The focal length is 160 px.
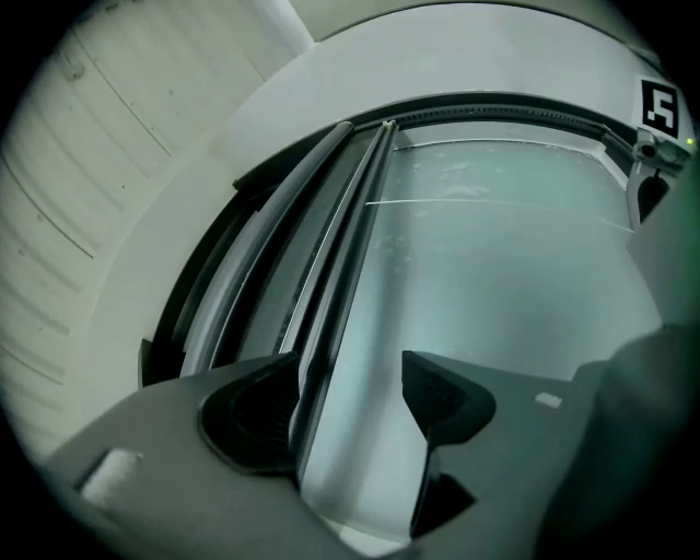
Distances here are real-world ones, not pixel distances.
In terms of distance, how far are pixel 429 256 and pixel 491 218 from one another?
12.2cm

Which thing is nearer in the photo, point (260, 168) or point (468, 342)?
point (468, 342)

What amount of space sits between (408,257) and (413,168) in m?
0.25

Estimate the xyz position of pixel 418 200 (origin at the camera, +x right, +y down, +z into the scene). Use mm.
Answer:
(122, -141, 276)

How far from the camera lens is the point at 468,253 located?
0.20 meters

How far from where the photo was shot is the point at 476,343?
0.15 meters

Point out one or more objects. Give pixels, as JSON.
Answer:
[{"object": "bar", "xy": [348, 258]}]

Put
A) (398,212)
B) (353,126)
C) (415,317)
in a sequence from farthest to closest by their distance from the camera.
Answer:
(353,126) → (398,212) → (415,317)

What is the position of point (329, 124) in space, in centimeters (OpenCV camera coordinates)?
(-7.5, -51.8, 43.6)

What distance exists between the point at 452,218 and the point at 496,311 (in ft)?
0.50

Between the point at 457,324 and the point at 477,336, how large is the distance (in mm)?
26

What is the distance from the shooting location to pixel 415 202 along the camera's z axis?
0.28 metres

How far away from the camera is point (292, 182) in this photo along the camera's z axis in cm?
25.0

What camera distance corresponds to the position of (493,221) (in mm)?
195

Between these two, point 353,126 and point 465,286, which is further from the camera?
point 353,126

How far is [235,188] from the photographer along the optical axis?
76.1 cm

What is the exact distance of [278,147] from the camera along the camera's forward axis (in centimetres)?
58.0

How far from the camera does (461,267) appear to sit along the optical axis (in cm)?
19.1
